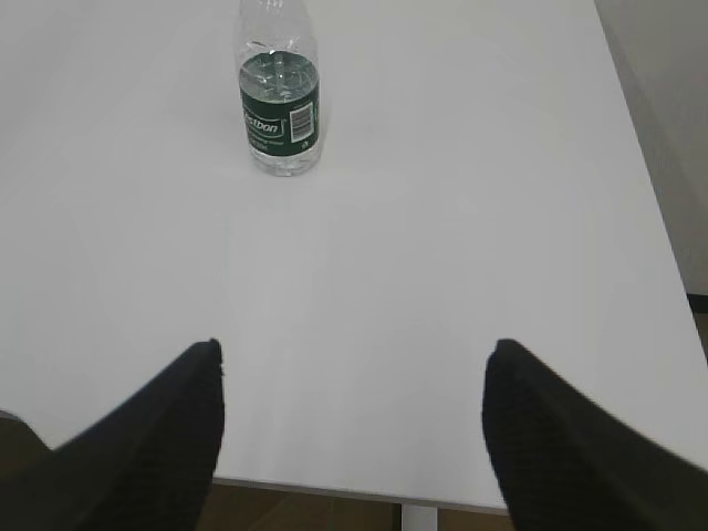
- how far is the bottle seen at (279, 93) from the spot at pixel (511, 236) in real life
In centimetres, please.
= 20.5
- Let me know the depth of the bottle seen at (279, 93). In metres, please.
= 0.384
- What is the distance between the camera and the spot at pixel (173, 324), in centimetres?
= 36.9
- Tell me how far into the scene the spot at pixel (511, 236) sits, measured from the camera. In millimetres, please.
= 421
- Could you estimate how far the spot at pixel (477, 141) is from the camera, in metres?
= 0.485
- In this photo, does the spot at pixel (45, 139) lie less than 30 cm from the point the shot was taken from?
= Nope
